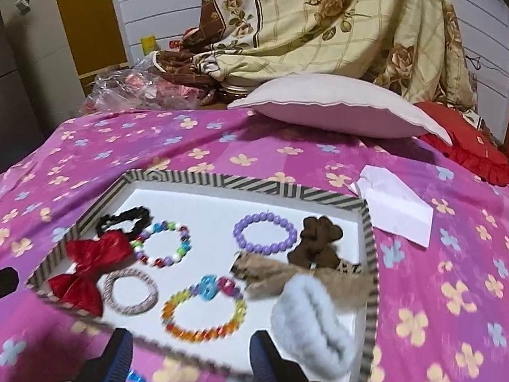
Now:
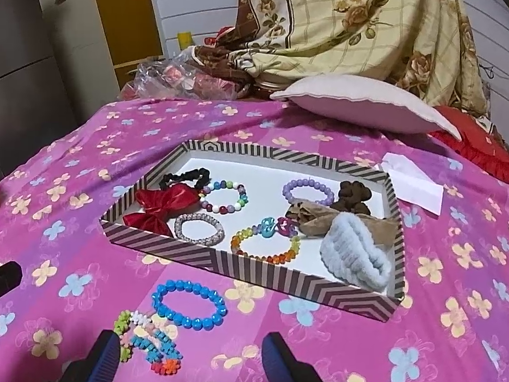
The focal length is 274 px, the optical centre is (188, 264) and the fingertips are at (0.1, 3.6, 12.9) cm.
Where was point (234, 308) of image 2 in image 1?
out of view
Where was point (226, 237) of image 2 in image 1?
[159, 302]
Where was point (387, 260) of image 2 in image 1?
[352, 338]
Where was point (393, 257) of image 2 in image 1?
[363, 325]
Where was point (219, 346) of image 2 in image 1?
out of view
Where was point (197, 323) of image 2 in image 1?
out of view
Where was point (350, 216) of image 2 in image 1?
[307, 280]
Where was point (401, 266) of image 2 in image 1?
[372, 336]
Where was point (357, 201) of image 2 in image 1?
[323, 247]
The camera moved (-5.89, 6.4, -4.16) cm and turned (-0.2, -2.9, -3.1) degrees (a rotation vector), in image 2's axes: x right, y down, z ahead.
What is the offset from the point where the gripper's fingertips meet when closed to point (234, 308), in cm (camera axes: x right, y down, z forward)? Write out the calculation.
In image 1: out of view, so can't triangulate
Depth ≈ 24.7 cm
Right of the camera ≈ 4.3 cm
Down from the camera ≈ 4.0 cm
From the fingertips = (right, down, depth) - fingertips = (4.3, 4.0, 24.7) - (0.1, 3.6, 12.9) = (4.2, 0.4, 11.8) cm
Is that point where the fingertips would close? no
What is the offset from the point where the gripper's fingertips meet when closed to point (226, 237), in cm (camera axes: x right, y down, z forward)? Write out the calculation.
In image 1: (159, 302)
Lens distortion: small
With the camera's turn undone = (159, 302) rotated by (0.2, 2.9, 3.1) degrees = (171, 300)
Disparity in y = 300 - 237 = 63 px
Pixels from centre = 300 - 264 = 36 px
Depth = (focal length * move down - pixels from centre * move ahead) / disparity = (274 * 6.4 - 36 * (-4.16)) / 63 = (1753.6 - (-149.76)) / 63 = 1903.36 / 63 = 30.2 cm
Right of the camera ≈ 4.3 cm
Down from the camera ≈ -3.1 cm
From the fingertips = (right, down, depth) - fingertips = (4.3, -3.1, 30.2) - (0.1, 3.6, 12.9) = (4.2, -6.7, 17.3) cm
Is that point where the fingertips would close? no
